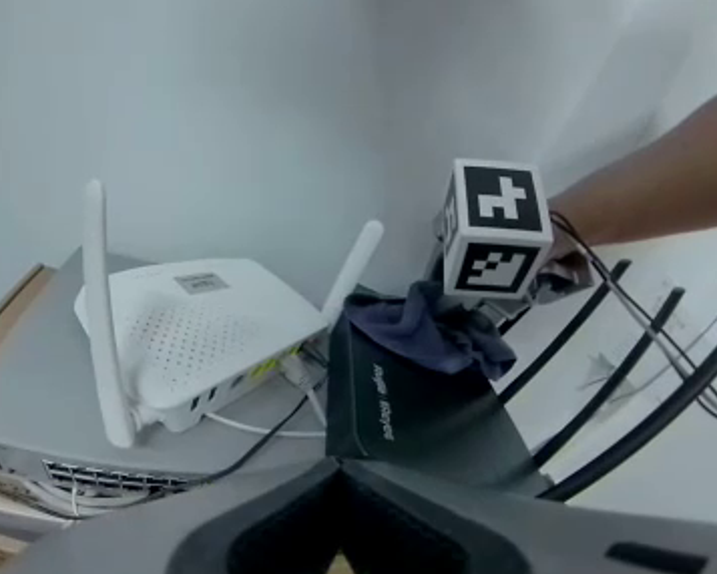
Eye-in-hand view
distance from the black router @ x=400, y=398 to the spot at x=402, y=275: 258 mm
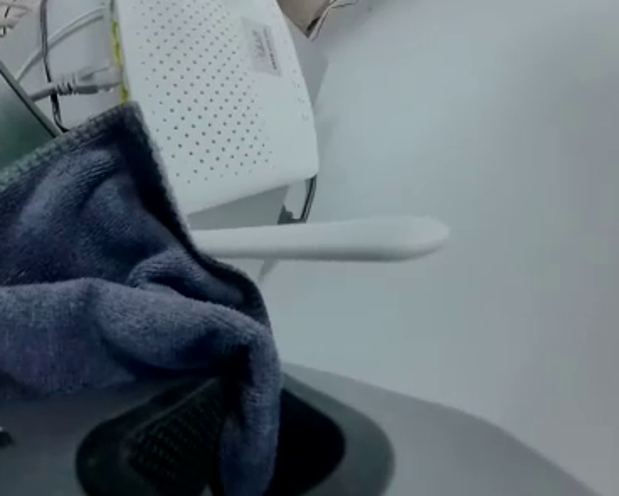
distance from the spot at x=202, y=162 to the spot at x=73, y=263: 72 mm
